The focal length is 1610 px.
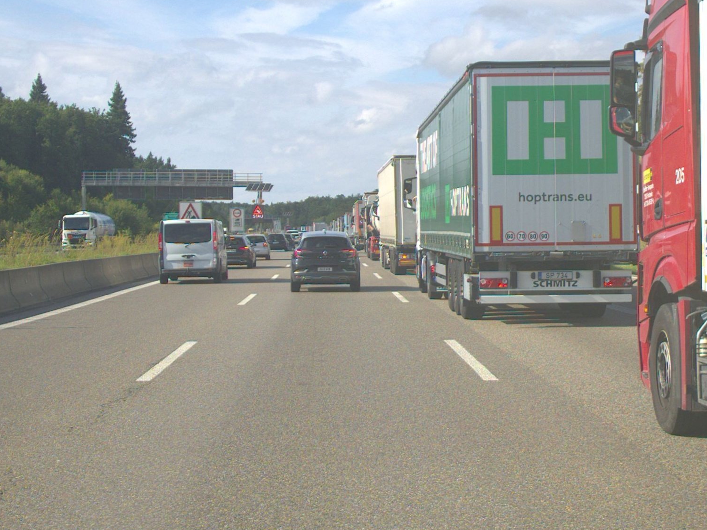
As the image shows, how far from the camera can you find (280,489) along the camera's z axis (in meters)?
9.70

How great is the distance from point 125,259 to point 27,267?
14.6 metres

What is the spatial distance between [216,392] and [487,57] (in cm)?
1021

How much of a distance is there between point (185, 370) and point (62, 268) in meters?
22.3

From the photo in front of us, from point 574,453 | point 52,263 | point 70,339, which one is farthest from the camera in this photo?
point 52,263

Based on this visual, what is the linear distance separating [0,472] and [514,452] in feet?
11.4

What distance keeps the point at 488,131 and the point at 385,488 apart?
1477 cm

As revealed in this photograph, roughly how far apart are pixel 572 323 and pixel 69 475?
1636 centimetres

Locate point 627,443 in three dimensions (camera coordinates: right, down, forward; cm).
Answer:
(199, 129, 1176)

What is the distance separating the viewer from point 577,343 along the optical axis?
70.1ft

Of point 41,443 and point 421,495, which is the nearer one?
point 421,495

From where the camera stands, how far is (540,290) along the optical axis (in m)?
24.5

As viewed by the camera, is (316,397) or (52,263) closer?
(316,397)

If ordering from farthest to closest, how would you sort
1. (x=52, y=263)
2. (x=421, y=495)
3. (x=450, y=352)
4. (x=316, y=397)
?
(x=52, y=263), (x=450, y=352), (x=316, y=397), (x=421, y=495)

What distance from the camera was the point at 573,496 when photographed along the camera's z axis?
30.7 feet

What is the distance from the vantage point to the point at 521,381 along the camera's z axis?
53.8ft

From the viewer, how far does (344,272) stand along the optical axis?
40.1 m

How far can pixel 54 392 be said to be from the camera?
15439mm

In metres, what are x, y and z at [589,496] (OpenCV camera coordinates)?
(1.36, 1.32, 9.29)

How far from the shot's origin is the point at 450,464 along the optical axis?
10.7 metres

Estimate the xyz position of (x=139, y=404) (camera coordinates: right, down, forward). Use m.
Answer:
(-1.90, 1.23, 14.33)

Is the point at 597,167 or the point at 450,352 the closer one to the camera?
the point at 450,352

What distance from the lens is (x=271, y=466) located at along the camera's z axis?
10.5 meters
